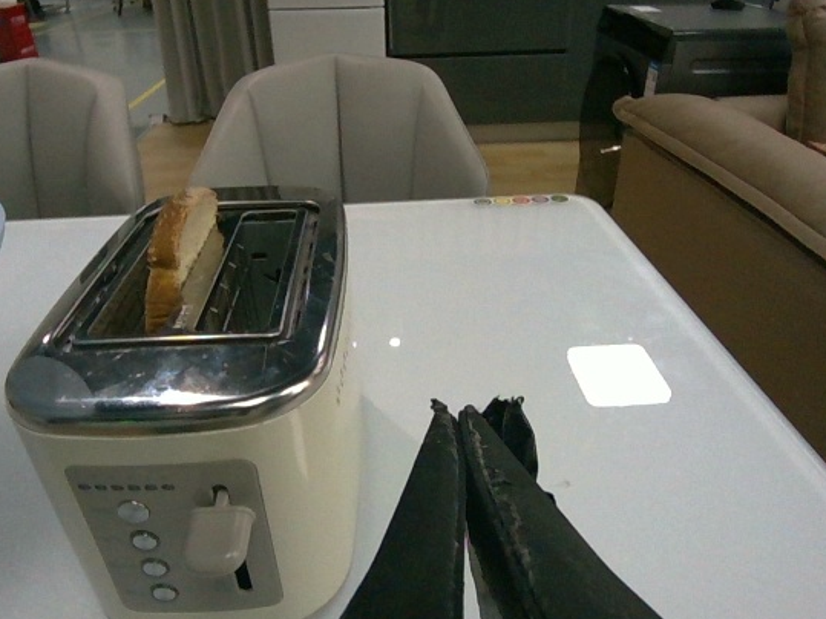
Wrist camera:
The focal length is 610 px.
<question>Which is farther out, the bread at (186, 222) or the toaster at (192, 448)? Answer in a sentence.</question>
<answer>Given the bread at (186, 222) and the toaster at (192, 448), the farther one from the lens is the bread.</answer>
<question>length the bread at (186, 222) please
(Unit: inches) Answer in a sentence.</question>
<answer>In the real world, the longest dimension of the bread at (186, 222) is about 3.3 in.</answer>
